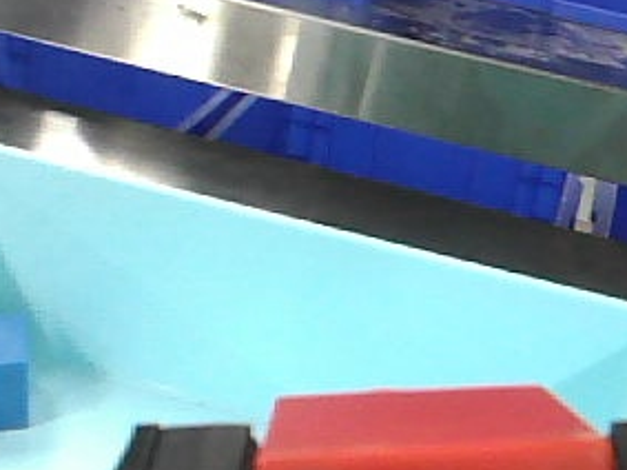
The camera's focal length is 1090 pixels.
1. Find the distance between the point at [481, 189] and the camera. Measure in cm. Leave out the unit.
140.7
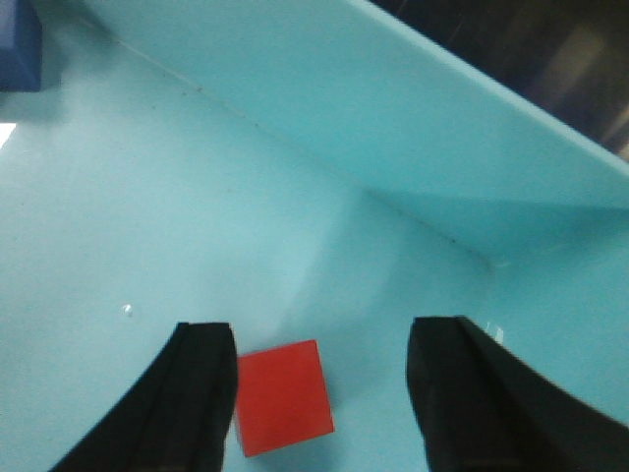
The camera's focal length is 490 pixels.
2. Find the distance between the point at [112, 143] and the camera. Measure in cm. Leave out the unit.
23.5
